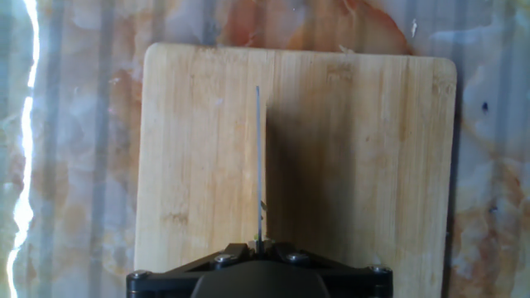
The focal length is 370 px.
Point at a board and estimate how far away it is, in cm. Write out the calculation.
Pixel: (356, 165)
Opposite edges: (140, 159), (448, 179)
Span in the image = √((448 - 140)² + (179 - 159)²) = 309 px
Physical span ≈ 23.4 cm
Depth = focal length × physical span / span in the image = 370 × 23.4 / 309 = 28.0 cm
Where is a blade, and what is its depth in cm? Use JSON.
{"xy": [258, 149], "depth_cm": 28.2}
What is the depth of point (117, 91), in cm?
29.6
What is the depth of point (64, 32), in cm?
29.4
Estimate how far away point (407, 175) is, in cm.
28.6
